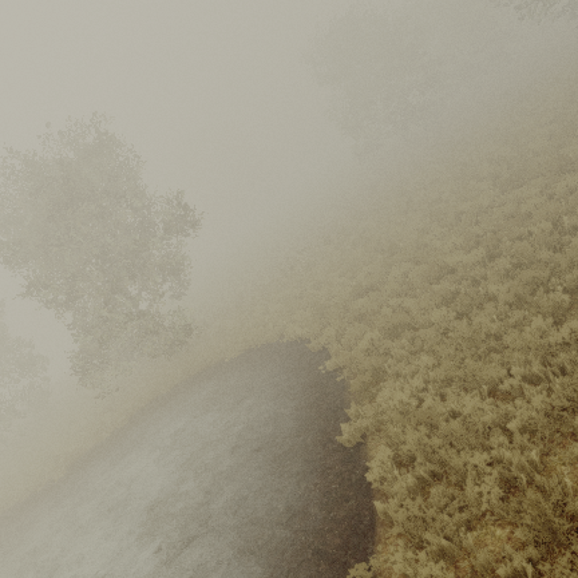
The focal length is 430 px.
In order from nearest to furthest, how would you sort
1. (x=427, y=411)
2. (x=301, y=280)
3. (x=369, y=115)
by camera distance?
(x=427, y=411)
(x=301, y=280)
(x=369, y=115)

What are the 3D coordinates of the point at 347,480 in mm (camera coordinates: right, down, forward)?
(991, 3372, 7461)

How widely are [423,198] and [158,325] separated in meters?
13.3

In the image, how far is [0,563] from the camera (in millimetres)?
12148

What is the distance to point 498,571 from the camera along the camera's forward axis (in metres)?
4.70

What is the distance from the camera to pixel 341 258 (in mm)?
20199

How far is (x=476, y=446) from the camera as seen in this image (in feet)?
21.2

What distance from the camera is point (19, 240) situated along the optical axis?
631 inches

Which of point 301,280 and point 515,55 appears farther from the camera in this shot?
point 515,55

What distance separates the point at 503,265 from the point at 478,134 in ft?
58.6

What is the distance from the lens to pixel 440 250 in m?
13.8

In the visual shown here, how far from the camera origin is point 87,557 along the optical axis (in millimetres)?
9900

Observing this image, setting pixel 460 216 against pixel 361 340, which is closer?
pixel 361 340

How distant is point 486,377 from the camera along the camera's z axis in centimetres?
729

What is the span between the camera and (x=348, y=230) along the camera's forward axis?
77.0 ft

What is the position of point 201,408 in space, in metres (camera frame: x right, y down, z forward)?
(-3.02, 4.10, 14.18)

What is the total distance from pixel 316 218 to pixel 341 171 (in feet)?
77.5

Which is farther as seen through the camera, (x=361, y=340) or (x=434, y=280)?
(x=434, y=280)

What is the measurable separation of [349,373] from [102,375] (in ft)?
41.9

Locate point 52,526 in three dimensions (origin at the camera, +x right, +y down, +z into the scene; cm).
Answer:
(-746, 750, 1247)

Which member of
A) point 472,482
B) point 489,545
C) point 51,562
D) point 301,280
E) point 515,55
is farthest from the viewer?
point 515,55
